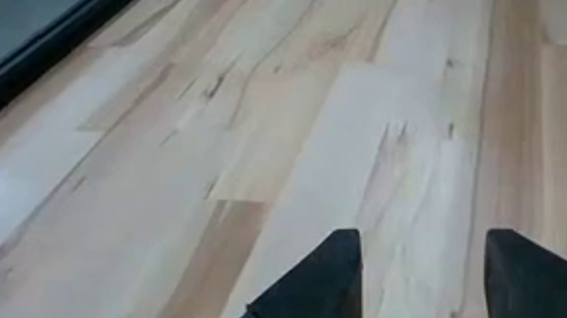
Seen from the camera, pixel <155, 269> lies at a depth of 30.5 cm.
Depth-wise, of pixel <352, 279> and pixel <291, 40>, the nearer is pixel <352, 279>.
Pixel <366, 68> is at a depth of 41.5 cm.
The range from the camera to pixel <247, 64> is 44.9 cm.
From the viewpoint of this photo, pixel <435, 44> is 42.2 cm away.
Pixel <402, 295> lies at a distance from pixel <435, 44> of about 21.5 cm.
